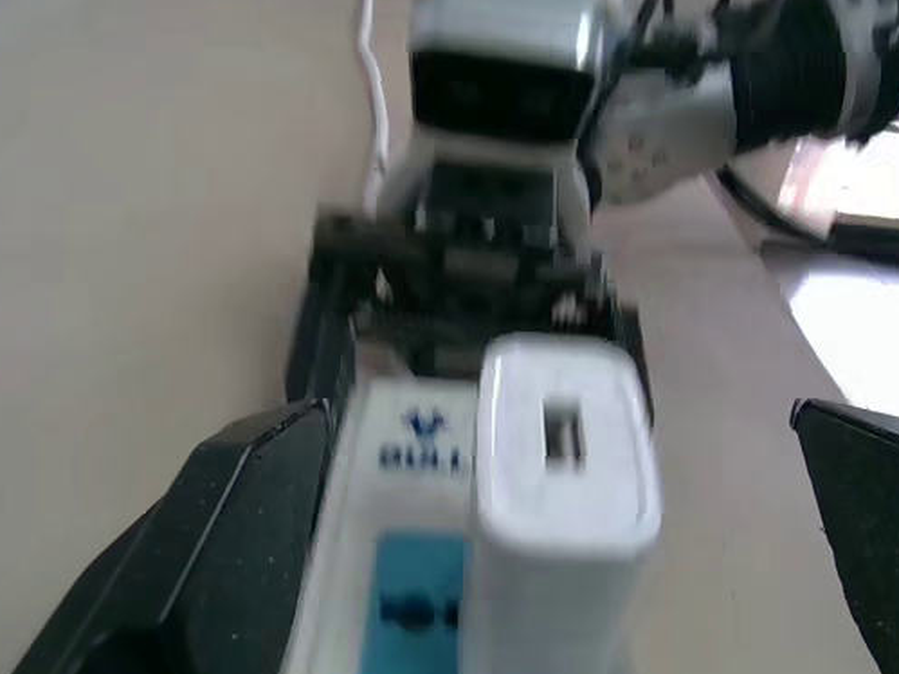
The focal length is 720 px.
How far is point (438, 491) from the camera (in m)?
0.160
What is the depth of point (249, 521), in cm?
7.4
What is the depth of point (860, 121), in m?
0.259
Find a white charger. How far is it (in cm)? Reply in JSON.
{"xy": [566, 521], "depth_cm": 10.1}
